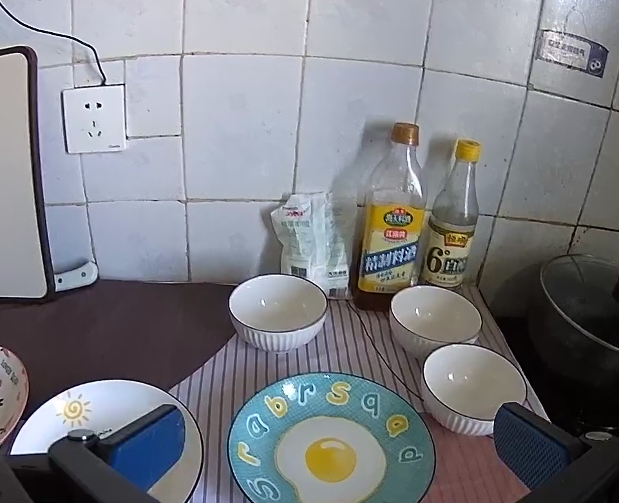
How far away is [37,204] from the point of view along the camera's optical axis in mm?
575

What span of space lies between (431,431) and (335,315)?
0.22m

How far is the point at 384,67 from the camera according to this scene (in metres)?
0.57

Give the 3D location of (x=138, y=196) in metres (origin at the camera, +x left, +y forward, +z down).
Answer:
(0.238, 0.633, -0.080)

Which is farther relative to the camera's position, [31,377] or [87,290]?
[87,290]

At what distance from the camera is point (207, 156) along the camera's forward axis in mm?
614

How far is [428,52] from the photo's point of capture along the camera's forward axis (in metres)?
0.56

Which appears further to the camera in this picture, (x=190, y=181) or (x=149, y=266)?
(x=149, y=266)

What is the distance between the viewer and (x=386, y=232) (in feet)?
1.99

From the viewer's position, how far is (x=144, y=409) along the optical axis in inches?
18.13

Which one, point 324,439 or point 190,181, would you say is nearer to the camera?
point 324,439

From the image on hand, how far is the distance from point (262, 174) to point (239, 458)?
36.7 centimetres

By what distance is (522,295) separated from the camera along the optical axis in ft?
2.47

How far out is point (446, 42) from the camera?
549 mm

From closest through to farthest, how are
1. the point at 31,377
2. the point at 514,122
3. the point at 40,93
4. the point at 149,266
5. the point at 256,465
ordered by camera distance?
the point at 256,465 < the point at 31,377 < the point at 40,93 < the point at 514,122 < the point at 149,266

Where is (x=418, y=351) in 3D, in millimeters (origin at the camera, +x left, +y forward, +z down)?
(-129, 550, 118)

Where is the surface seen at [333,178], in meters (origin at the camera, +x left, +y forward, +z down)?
(-0.031, 0.638, -0.098)

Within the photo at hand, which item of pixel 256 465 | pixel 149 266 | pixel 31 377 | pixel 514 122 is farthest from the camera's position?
pixel 149 266

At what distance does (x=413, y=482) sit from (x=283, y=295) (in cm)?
29.4

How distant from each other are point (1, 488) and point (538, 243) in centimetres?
76.9

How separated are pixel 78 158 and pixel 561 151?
68.6 centimetres

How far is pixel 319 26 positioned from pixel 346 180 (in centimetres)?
21.0

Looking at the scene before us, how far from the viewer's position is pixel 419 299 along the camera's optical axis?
616 mm
